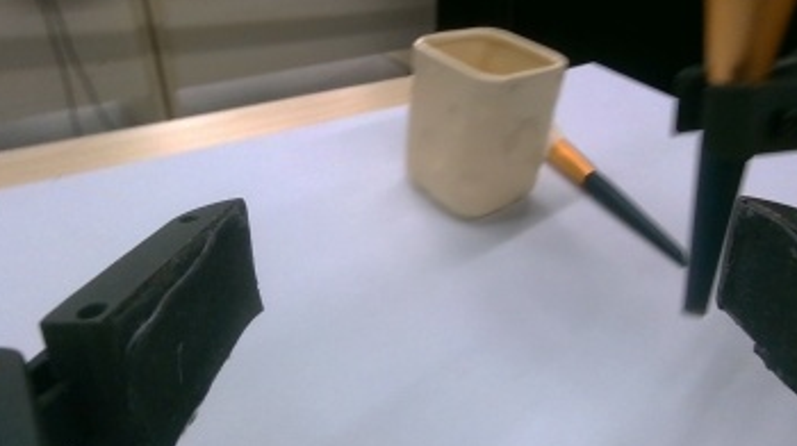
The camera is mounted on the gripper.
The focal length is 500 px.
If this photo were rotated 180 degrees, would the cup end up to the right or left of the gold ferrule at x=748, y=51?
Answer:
Right.
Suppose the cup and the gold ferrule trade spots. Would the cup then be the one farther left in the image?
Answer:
No.
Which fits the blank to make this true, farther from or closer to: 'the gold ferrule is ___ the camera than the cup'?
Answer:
Closer to.
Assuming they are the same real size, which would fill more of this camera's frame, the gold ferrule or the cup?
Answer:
The gold ferrule.
